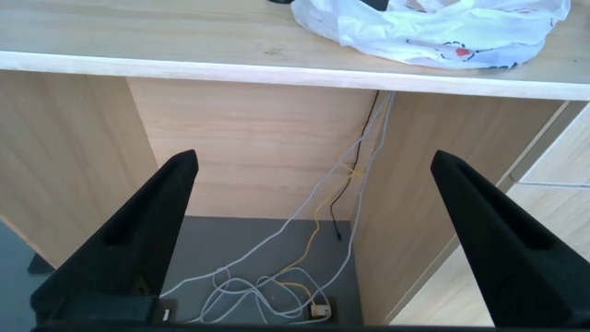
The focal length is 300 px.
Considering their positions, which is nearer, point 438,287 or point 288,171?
point 438,287

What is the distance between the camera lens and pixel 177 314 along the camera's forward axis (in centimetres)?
107.6

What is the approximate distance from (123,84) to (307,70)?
2.162 feet

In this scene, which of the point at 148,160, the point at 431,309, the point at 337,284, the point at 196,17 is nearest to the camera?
the point at 196,17

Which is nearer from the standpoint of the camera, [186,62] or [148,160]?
[186,62]

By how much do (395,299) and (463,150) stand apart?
1.589 ft

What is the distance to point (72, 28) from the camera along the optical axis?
351 millimetres

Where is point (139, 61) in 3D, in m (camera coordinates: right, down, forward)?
(-0.166, -0.121, 0.319)

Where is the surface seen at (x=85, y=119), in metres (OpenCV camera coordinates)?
(-0.463, -0.119, 0.654)

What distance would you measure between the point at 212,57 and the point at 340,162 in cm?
74.1

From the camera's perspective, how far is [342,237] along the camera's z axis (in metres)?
1.28

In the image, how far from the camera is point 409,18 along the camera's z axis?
0.31 meters

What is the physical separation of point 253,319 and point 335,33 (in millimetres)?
1031

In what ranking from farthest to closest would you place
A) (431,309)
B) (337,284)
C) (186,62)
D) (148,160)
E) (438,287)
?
(337,284)
(148,160)
(431,309)
(438,287)
(186,62)

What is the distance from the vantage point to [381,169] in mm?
928

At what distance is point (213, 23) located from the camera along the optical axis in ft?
1.23

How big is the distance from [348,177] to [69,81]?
842 mm

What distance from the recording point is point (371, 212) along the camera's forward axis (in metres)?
1.02

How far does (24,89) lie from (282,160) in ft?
2.21

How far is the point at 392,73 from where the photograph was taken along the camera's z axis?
327mm

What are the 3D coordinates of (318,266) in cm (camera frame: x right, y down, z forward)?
(10.2, 37.7, 119.9)

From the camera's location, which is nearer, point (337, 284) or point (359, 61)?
point (359, 61)

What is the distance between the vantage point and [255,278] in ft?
3.81
